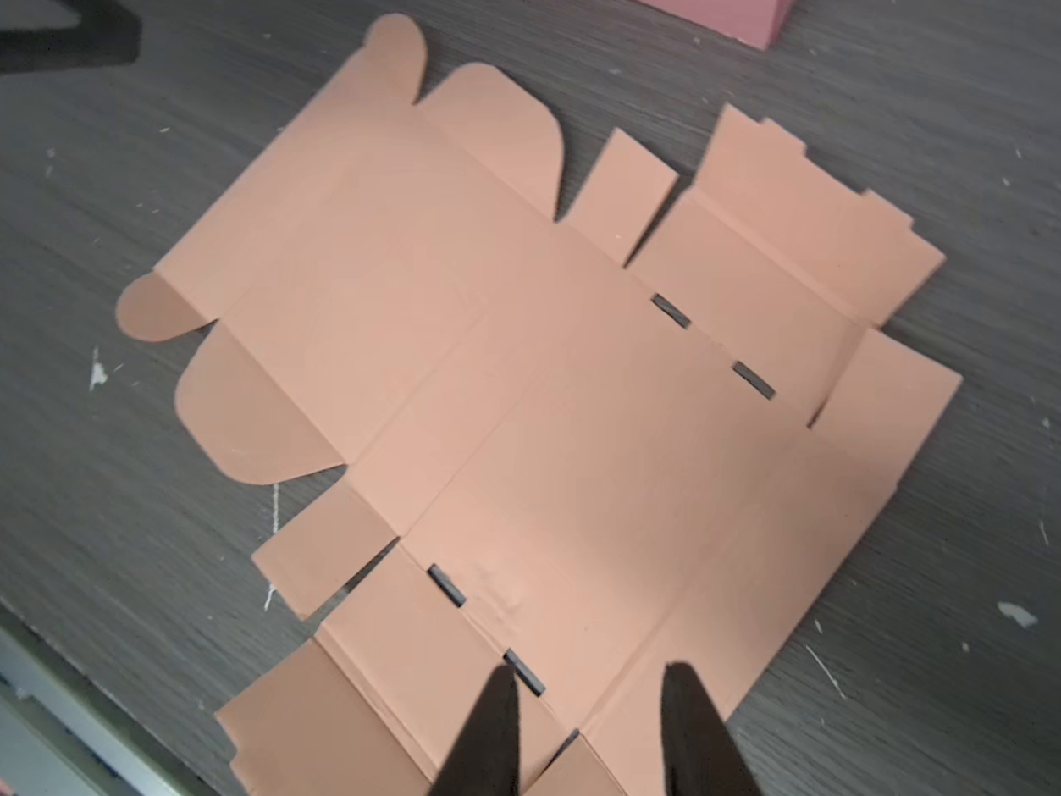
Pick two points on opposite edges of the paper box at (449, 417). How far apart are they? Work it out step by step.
True span ≈ 32.6 cm
Edges: (193, 228), (772, 655)
Span in the image = sqrt((772 - 193)^2 + (655 - 228)^2) = 719 px
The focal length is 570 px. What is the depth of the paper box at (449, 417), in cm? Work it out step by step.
Distance = focal length * true span / span in the image = 570 * 32.6 / 719 = 25.8 cm
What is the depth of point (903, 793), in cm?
20.1
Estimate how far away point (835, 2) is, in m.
0.276
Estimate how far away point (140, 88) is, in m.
0.318
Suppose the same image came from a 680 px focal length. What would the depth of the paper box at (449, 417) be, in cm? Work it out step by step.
Distance = focal length * true span / span in the image = 680 * 32.6 / 719 = 30.8 cm
